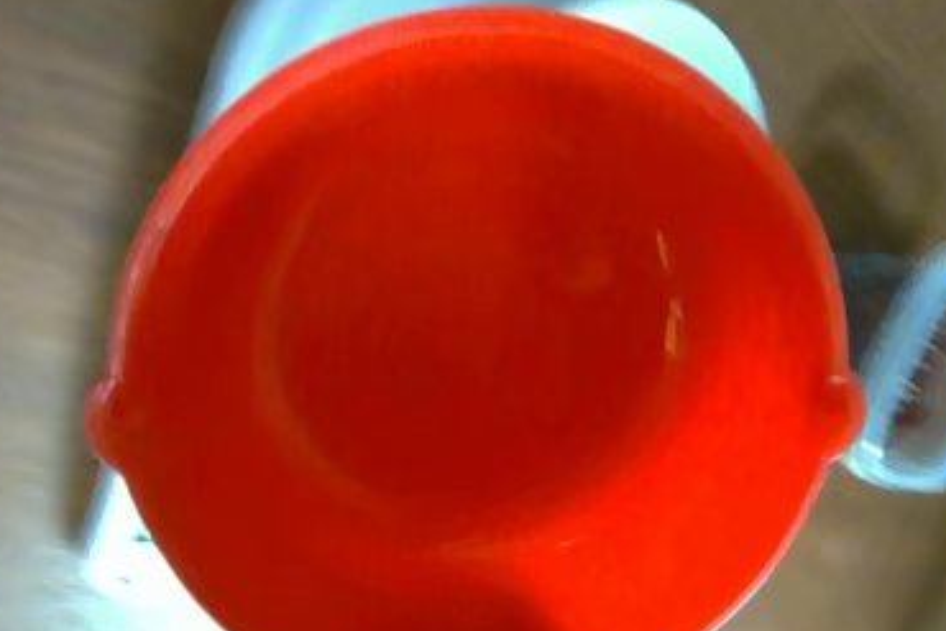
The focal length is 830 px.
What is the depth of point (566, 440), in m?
0.086
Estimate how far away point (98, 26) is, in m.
0.189
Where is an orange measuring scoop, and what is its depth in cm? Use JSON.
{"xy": [479, 402], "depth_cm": 8.6}
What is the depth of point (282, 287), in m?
0.080
